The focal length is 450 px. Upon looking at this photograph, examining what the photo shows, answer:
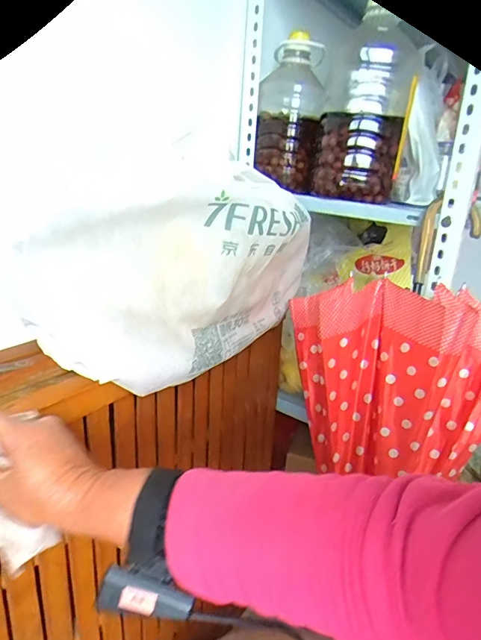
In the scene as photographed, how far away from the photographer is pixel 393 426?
1.848 feet

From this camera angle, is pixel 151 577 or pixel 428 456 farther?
pixel 428 456

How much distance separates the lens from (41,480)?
1.139 feet

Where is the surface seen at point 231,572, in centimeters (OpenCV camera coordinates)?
(-0.6, 17.0, 30.0)

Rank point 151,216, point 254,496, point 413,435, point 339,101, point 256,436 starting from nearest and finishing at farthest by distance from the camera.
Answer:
point 254,496, point 151,216, point 413,435, point 339,101, point 256,436

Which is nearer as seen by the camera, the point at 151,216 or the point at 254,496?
the point at 254,496

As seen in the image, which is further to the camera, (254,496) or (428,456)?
(428,456)

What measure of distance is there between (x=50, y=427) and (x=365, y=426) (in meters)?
0.394

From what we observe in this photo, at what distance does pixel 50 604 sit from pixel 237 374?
0.404 meters

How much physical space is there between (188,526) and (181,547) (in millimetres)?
15

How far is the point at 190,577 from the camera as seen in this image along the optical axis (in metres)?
0.312

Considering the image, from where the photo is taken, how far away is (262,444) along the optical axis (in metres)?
0.898

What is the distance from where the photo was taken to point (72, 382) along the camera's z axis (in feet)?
1.611

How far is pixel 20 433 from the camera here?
0.368m

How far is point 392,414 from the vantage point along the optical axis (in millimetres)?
563

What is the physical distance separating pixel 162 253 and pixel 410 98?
483 millimetres

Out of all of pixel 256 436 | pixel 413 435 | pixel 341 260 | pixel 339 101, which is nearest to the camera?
pixel 413 435

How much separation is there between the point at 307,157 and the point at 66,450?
25.35 inches

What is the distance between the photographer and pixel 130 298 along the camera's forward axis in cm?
46.9

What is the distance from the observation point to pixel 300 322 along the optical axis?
2.268ft

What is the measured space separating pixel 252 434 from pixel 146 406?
1.069ft

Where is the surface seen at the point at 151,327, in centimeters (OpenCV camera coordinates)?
(-9.5, 0.8, 48.0)

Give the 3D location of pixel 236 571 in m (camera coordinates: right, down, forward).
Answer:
(-0.003, 0.169, 0.299)
